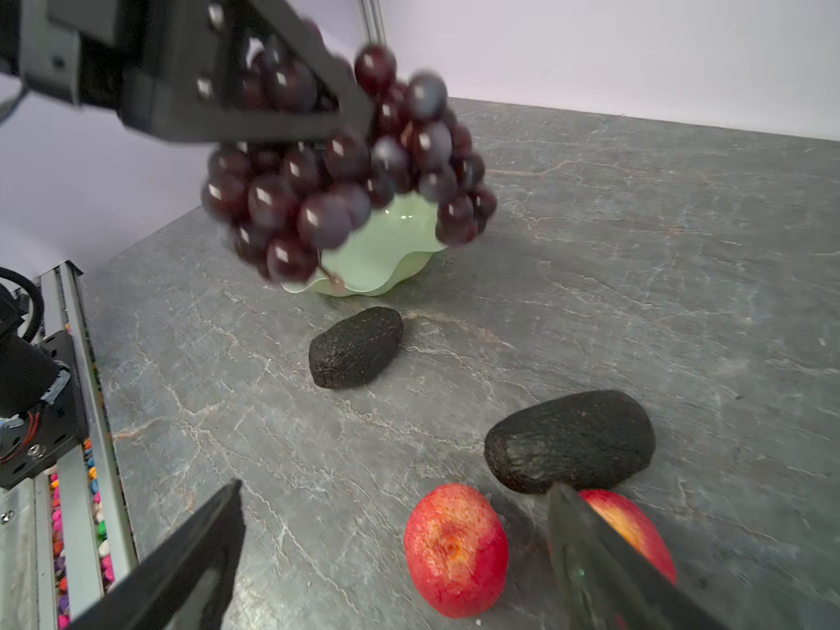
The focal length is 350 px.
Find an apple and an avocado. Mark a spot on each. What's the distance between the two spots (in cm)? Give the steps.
Apple: at (453, 541), depth ≈ 17.5 cm
Avocado: at (579, 440), depth ≈ 19.3 cm
Offset across the image ≈ 8.2 cm
Depth offset = 19.3 - 17.5 = 1.8 cm
Distance = √(offset across the image² + depth offset²) = √(8.2² + 1.8²) = 8.4 cm
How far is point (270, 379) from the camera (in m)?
0.331
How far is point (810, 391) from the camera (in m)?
0.222
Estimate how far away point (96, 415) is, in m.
0.354
